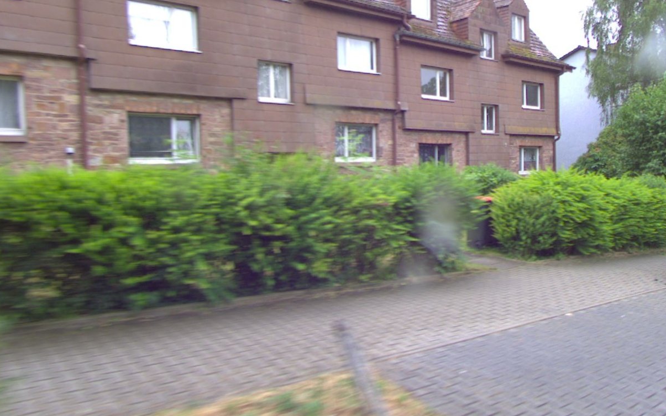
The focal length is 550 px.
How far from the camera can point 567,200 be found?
9.80 metres

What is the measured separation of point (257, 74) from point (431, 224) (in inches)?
340

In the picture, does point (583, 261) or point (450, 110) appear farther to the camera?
point (450, 110)

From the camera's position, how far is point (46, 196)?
16.5 feet

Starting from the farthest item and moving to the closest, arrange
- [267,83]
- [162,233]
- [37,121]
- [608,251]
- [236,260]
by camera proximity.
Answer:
[267,83]
[37,121]
[608,251]
[236,260]
[162,233]

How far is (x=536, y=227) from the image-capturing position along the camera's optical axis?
9703 mm

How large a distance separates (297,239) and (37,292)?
2833 millimetres

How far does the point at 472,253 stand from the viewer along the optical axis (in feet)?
33.8

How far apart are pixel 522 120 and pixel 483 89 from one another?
270 cm

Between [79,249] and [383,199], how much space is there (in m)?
3.77

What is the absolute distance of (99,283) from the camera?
218 inches

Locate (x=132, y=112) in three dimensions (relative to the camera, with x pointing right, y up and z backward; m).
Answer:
(-4.71, 2.17, -13.23)

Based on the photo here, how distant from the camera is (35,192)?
5.04 metres

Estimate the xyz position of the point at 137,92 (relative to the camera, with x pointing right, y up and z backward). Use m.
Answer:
(-4.55, 2.60, -13.10)

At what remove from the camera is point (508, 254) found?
10.2 meters

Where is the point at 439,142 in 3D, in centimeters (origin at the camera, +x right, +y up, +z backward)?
(395, 231, -1993)

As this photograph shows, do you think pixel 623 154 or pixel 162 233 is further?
pixel 623 154

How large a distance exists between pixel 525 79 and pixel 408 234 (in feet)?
56.7

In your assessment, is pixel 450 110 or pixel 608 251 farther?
pixel 450 110

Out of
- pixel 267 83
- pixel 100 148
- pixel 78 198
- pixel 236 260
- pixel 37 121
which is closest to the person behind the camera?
pixel 78 198

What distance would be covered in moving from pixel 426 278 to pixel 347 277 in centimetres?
116

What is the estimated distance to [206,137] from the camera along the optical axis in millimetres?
14114

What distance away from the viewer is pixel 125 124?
12945 millimetres
